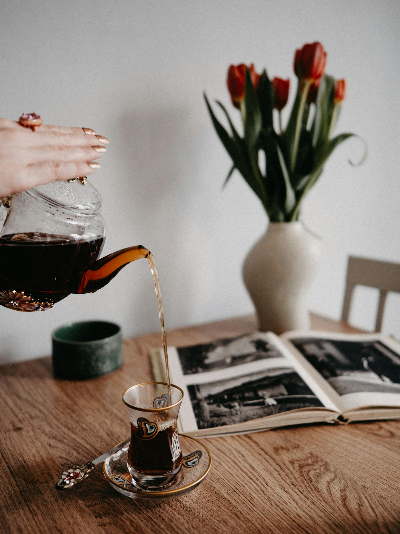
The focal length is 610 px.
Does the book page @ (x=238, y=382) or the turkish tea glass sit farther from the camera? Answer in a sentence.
Between the turkish tea glass and the book page @ (x=238, y=382), the one that lies farther from the camera is the book page.
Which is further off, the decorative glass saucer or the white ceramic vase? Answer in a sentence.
Of the pair the decorative glass saucer and the white ceramic vase, the one farther out is the white ceramic vase.
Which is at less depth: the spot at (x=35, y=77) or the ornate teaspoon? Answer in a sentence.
Of the spot at (x=35, y=77) and the ornate teaspoon, the one in front from the camera's view is the ornate teaspoon.
